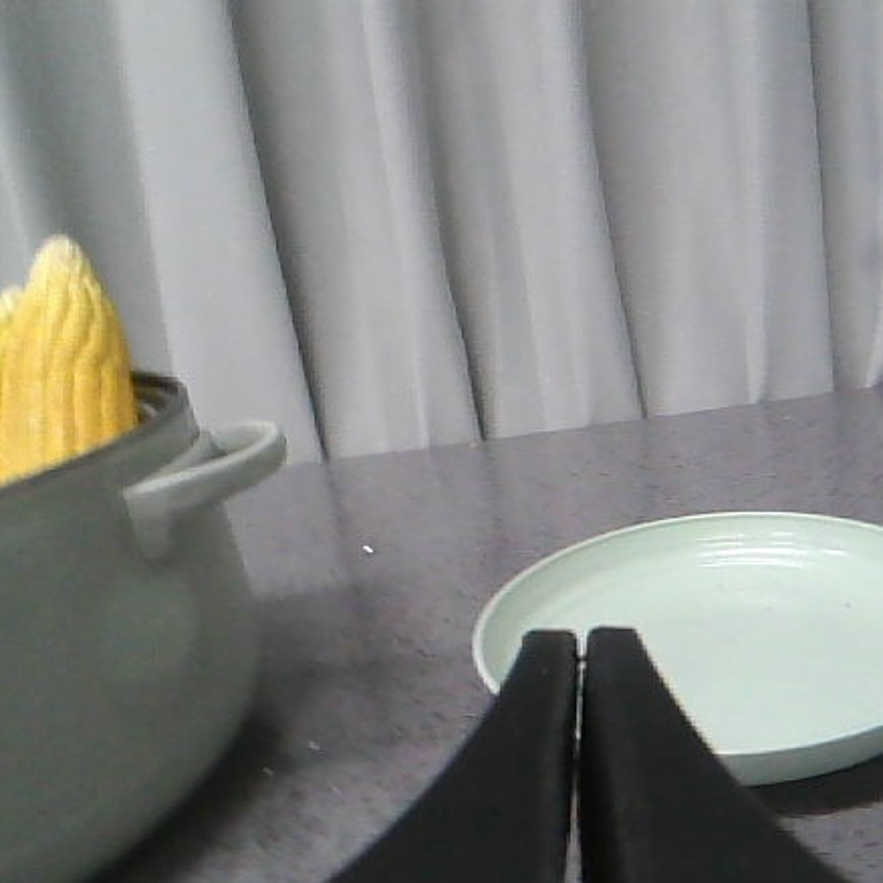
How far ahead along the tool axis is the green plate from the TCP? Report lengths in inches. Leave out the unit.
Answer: 9.9
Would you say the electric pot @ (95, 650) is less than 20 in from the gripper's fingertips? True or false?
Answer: true
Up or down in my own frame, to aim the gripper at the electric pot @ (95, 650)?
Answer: down
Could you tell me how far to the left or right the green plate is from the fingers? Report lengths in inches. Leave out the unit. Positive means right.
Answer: 3.8
